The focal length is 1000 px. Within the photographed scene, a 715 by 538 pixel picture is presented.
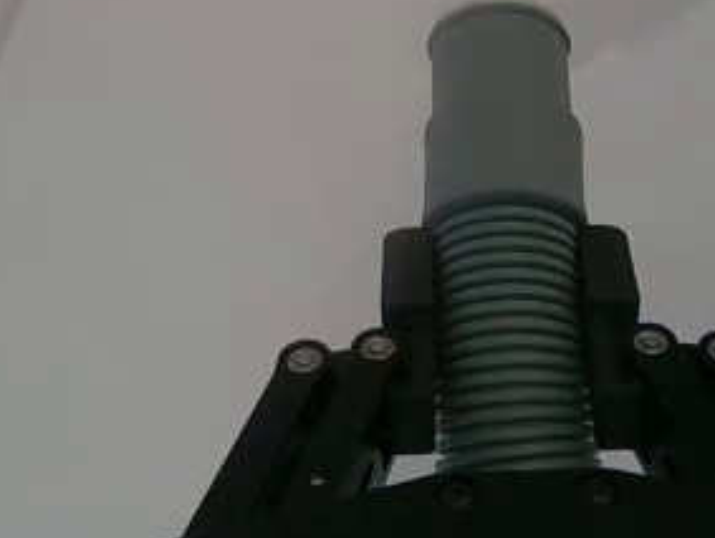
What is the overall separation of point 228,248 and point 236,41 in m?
0.059

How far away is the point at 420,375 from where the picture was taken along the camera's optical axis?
0.440 ft

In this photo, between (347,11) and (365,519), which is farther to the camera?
(347,11)

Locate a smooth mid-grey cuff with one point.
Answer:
(498,104)

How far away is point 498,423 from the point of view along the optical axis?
0.130 metres

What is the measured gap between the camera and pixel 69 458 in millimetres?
214

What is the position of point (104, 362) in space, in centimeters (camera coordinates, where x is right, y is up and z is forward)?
(-5.3, -1.9, 22.1)

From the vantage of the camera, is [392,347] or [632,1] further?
[632,1]

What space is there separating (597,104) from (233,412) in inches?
3.76

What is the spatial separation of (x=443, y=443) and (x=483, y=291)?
0.021 m

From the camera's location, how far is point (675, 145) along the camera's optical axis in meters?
0.188

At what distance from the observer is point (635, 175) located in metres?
0.189

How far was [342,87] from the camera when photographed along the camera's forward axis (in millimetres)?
229

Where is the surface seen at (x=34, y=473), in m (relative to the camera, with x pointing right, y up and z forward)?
(-0.065, -0.041, 0.217)

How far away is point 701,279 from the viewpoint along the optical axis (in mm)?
175

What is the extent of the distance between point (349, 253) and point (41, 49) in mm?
124

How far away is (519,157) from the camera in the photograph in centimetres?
14.3

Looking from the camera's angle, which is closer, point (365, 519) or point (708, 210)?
point (365, 519)
